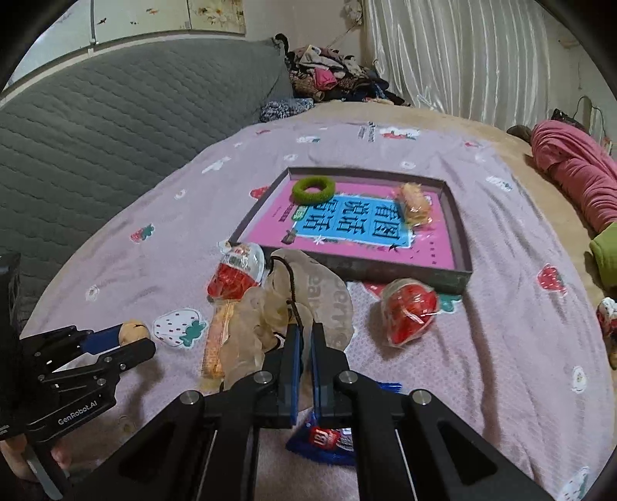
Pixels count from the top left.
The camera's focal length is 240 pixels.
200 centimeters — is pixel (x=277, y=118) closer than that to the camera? yes
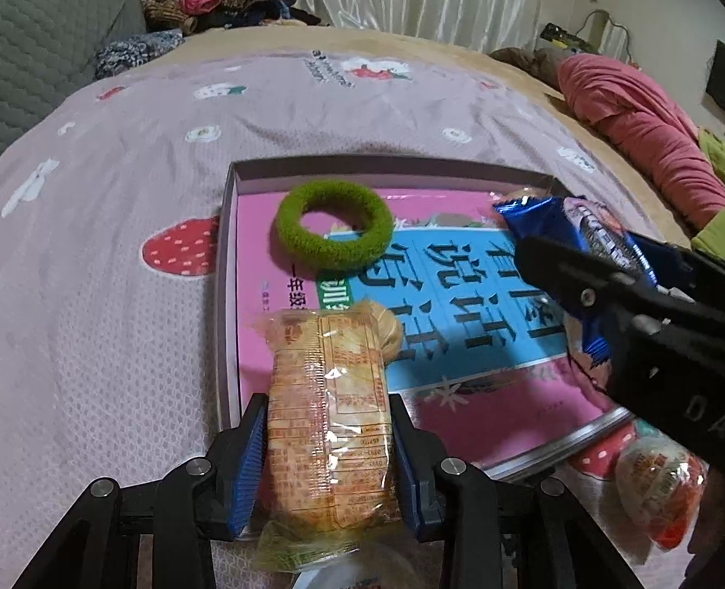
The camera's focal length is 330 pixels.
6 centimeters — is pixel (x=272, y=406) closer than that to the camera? no
